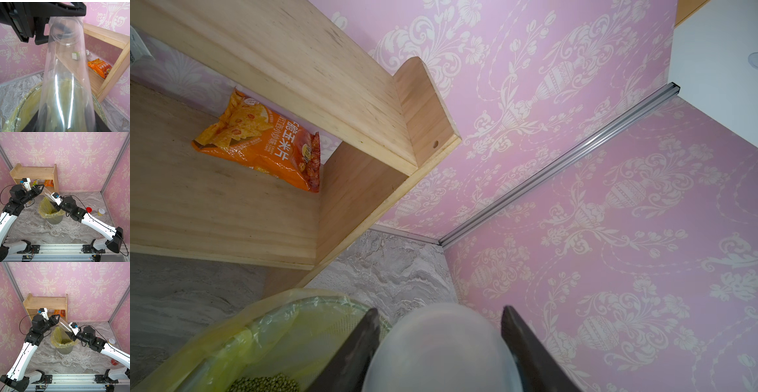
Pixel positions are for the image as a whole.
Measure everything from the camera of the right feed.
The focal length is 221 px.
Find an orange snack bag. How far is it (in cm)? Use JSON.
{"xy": [258, 143], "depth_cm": 30.2}
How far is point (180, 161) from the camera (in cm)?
26.2
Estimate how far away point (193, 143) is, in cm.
25.8
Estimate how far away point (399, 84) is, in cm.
32.3
